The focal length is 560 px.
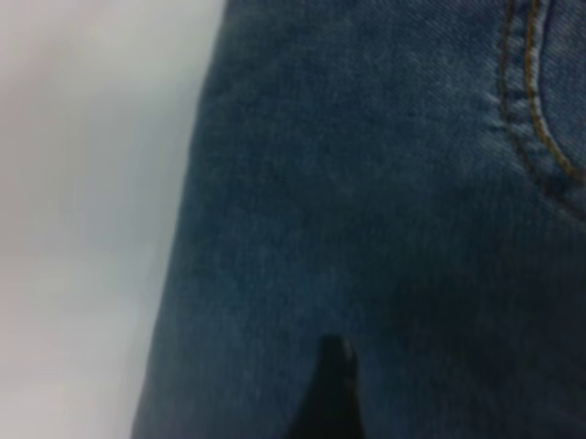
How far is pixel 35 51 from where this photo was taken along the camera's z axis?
207 mm

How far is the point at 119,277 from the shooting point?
0.200 metres

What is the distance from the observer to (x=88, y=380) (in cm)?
19.9

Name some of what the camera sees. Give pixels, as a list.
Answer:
- denim [365,183]

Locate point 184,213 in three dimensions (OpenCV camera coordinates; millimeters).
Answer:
(-38, -4, 202)

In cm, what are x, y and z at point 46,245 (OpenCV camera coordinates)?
(-8.7, 0.8, 20.2)

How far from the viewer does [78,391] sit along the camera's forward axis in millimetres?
199

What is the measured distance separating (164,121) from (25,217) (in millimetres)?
61

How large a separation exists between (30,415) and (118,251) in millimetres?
65

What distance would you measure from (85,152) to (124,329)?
6.6 cm

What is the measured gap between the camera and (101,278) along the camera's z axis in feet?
0.658

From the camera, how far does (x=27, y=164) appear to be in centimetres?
20.4

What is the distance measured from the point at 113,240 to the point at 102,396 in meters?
0.055

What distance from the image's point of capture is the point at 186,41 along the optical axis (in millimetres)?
206

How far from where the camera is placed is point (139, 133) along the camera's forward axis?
20.5cm
